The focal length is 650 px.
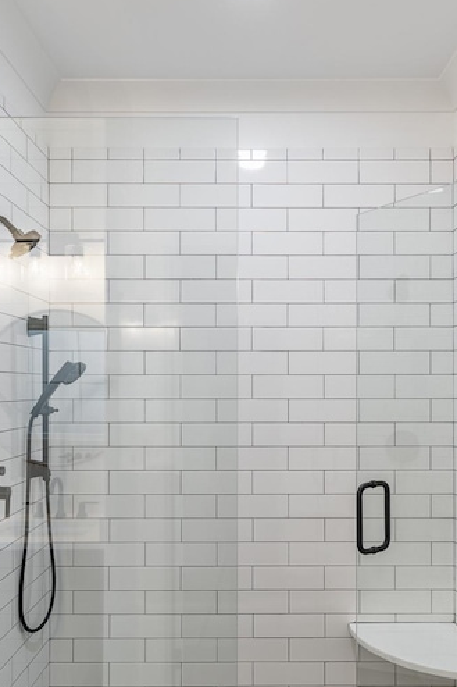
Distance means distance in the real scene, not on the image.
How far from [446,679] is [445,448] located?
0.69 m

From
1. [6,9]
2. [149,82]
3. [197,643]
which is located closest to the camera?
[197,643]

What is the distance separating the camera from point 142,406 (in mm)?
1388

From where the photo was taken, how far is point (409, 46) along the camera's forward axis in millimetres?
2541

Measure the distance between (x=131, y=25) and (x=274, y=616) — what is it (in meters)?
2.27

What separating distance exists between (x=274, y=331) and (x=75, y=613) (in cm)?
161

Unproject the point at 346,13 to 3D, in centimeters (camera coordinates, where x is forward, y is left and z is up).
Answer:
(232, -39, 107)

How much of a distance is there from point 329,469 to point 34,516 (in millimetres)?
1547

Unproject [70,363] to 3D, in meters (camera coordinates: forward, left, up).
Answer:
(1.40, 0.34, -0.05)

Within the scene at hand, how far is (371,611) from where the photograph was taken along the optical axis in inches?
78.9

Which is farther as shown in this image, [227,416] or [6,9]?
[6,9]

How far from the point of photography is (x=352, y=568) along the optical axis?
262 centimetres

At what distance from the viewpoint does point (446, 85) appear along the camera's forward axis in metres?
2.78

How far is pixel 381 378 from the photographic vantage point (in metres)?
2.07

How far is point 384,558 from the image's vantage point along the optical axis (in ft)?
6.63

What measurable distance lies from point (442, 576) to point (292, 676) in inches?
37.8

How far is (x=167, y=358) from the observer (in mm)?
1407

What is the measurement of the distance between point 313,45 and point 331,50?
0.27 ft

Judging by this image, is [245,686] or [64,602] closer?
[64,602]

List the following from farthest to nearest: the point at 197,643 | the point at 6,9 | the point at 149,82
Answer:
the point at 149,82 > the point at 6,9 > the point at 197,643

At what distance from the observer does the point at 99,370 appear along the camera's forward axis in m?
1.40

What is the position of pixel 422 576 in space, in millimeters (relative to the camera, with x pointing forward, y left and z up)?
(1992, -623, -747)

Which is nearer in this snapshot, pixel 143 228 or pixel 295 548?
pixel 143 228
